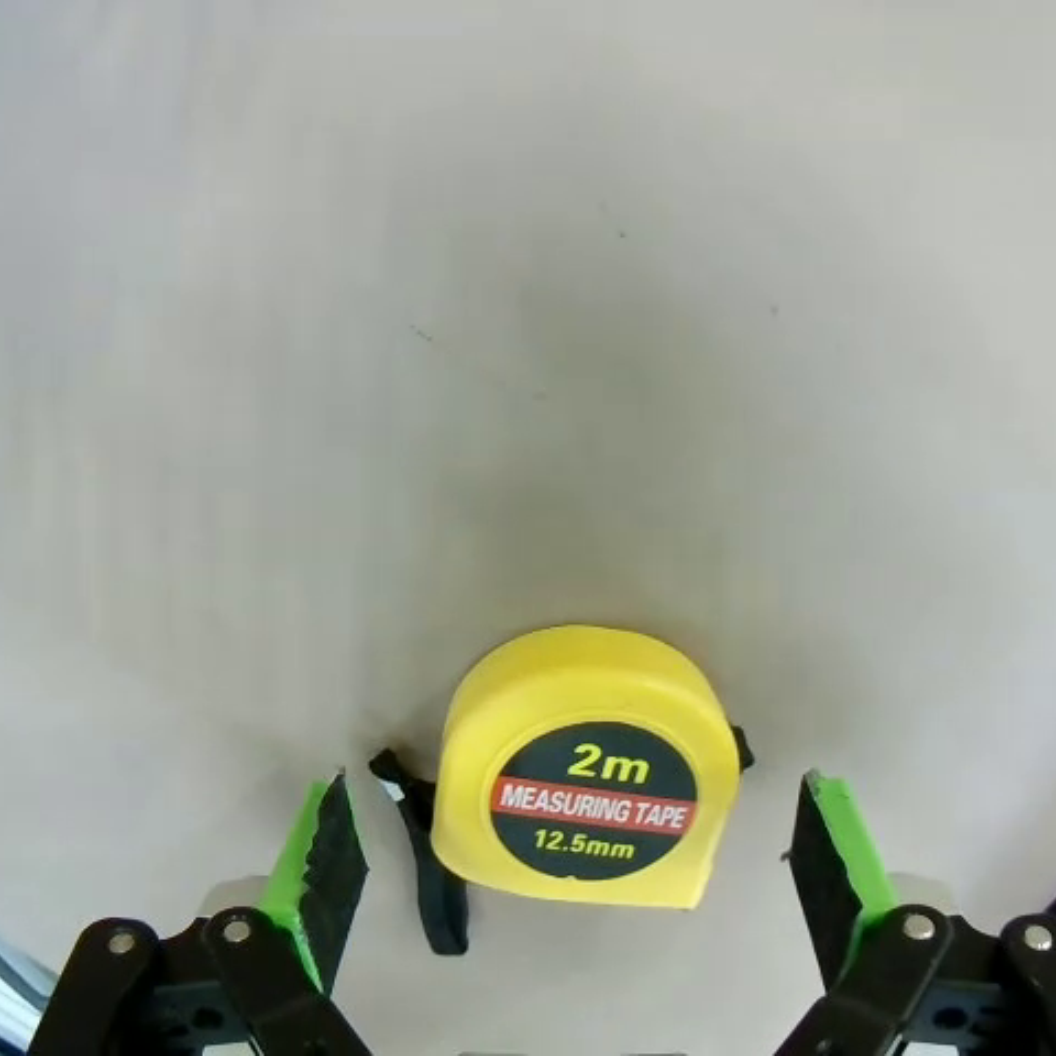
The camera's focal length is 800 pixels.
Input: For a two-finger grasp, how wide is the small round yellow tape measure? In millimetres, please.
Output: 55 mm
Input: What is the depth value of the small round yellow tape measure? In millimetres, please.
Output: 140 mm
